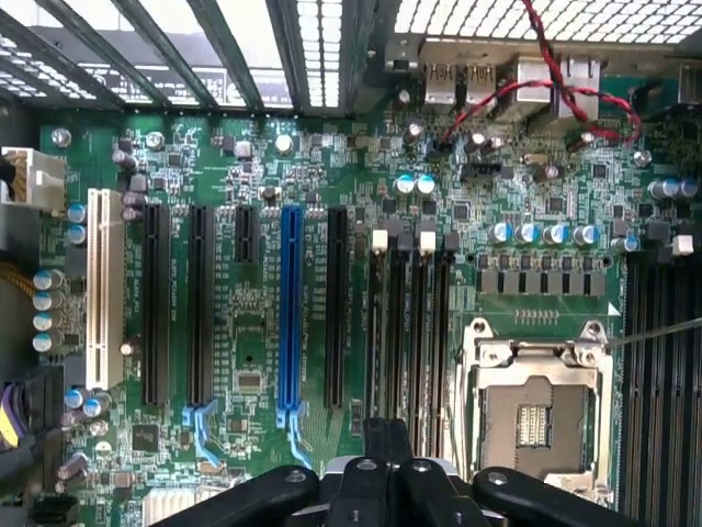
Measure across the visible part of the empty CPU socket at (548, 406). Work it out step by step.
Real size ~ 7.1 cm
Edges: (468, 403), (611, 409)
Size in pixels = sqrt((611 - 468)**2 + (409 - 403)**2) = 143 px
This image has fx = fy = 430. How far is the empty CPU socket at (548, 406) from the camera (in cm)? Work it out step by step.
Depth = focal length * real size / size in pixels = 430 * 7.1 / 143 = 21.3 cm
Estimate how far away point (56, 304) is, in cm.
19.2
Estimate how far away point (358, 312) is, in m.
0.201
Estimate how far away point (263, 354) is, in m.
0.201
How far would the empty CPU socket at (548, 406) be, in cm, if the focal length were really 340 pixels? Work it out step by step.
Depth = focal length * real size / size in pixels = 340 * 7.1 / 143 = 16.9 cm
